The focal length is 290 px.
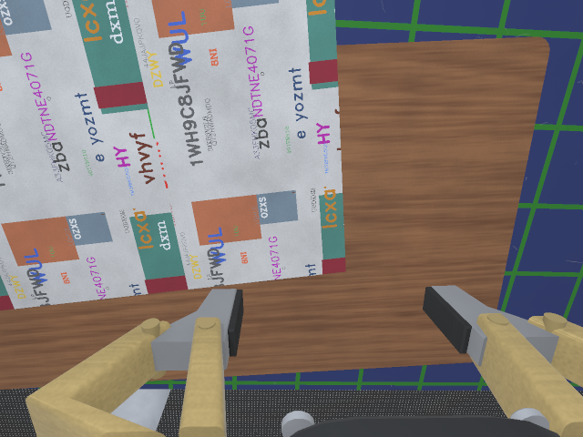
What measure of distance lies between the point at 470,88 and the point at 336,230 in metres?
0.127

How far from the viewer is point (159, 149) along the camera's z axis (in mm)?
191

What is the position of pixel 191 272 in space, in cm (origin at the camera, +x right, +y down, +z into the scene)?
(-7.7, 4.1, 21.8)

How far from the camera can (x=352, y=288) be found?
0.235 meters

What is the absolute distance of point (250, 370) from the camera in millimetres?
249

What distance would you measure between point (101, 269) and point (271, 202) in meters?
0.137

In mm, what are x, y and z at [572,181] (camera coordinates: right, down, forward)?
(201, -26, 226)

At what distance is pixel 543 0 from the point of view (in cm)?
18.9

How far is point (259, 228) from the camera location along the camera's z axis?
21.3 centimetres

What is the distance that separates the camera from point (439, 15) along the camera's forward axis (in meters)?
0.186

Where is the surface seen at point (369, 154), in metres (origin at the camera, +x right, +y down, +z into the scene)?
(0.052, -0.044, 0.206)

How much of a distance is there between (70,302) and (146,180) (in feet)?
0.386

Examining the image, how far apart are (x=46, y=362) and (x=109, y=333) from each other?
62 millimetres

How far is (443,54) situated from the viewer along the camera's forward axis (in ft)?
0.629

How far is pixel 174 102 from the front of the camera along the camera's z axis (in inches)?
7.23

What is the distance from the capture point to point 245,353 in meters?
0.244
